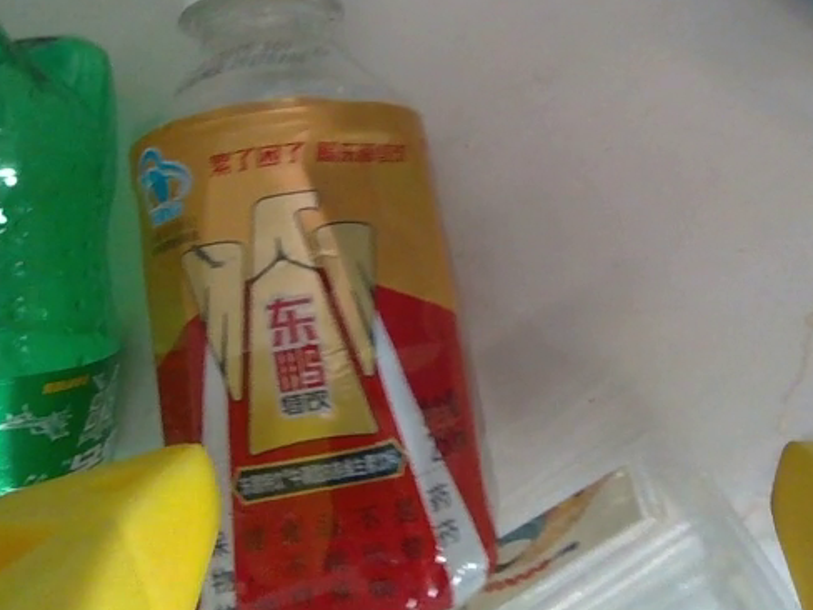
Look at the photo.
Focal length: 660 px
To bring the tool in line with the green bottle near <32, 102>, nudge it left.
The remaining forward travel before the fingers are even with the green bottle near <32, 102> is 5.0 cm.
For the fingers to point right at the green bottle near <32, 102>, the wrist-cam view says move up.
